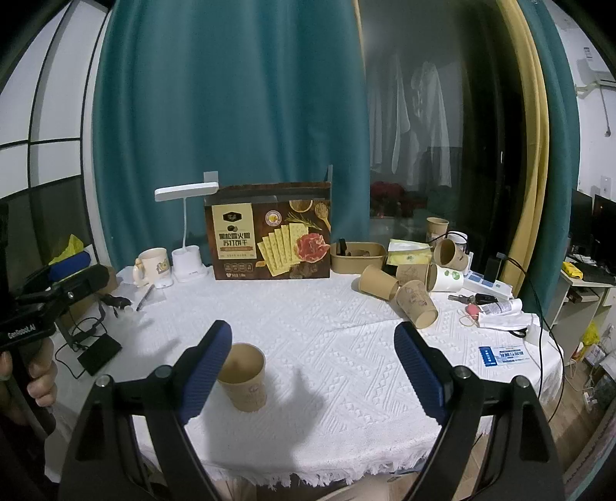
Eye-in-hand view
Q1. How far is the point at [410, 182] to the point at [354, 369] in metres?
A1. Best guess: 1.207 metres.

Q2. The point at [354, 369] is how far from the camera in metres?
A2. It's roughly 0.355 metres from the lens.

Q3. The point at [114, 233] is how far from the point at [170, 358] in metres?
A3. ~0.574 metres

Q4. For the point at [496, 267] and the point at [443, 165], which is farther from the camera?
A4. The farther one is the point at [443, 165].

